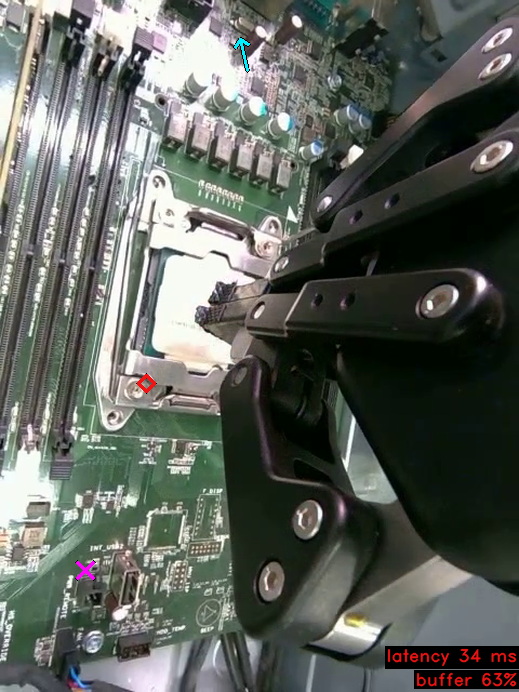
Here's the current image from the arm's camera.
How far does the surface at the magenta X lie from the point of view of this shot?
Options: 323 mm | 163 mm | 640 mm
163 mm
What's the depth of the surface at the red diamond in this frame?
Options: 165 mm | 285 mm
165 mm
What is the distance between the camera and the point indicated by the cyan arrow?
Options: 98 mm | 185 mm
185 mm
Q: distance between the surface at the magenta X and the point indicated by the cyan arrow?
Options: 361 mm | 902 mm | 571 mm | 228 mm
228 mm
